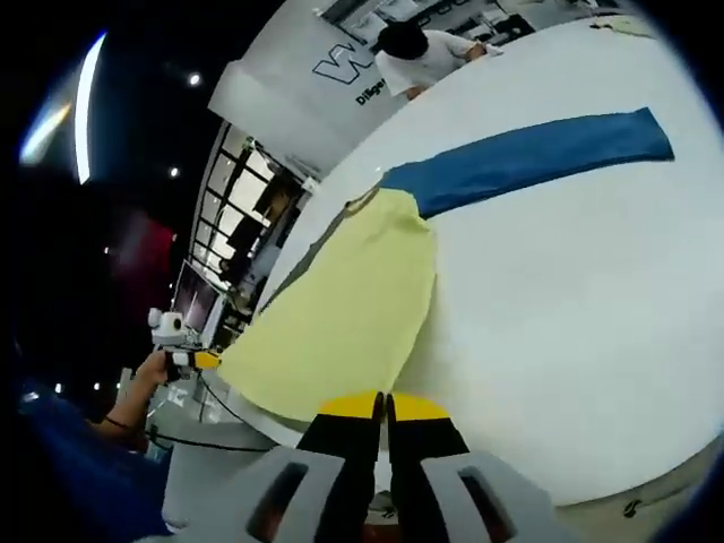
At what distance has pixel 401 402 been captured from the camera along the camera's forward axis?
0.09m

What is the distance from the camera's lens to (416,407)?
0.286 ft

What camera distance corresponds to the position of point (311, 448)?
0.06 meters

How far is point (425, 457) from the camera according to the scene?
58 mm

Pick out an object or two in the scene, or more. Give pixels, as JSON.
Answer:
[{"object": "blue sleeve", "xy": [532, 157]}]

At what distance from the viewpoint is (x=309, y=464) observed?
0.05m

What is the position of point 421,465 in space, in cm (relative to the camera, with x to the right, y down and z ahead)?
(1.3, 5.2, 5.2)

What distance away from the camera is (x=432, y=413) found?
8.2cm

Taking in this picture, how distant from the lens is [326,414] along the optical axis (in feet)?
0.27

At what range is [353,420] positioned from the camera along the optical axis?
0.08m
